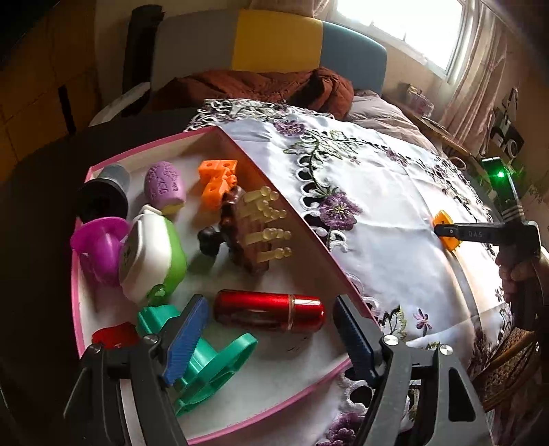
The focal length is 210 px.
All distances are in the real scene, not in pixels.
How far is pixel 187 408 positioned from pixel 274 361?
6.7 cm

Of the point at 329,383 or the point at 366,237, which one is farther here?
the point at 366,237

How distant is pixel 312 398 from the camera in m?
0.114

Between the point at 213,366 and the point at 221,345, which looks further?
the point at 221,345

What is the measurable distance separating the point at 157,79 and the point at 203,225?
3.056 feet

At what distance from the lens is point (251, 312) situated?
0.118 metres

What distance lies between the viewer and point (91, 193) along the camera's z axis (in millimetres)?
136

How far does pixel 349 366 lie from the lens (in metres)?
0.131

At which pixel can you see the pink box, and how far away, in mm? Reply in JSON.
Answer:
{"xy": [326, 261], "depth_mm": 149}

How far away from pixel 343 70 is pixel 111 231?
3.470 feet

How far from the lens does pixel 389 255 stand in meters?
0.195

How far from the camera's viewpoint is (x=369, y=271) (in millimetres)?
179

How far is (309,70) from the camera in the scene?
604 mm

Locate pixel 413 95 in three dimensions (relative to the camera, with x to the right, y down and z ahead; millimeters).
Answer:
(953, -961, 905)

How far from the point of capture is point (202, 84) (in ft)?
1.773

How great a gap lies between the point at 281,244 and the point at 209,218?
7.0 centimetres

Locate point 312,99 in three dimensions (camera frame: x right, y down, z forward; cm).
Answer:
(13.3, -44.4, 55.3)

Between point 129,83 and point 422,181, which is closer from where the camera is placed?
point 422,181
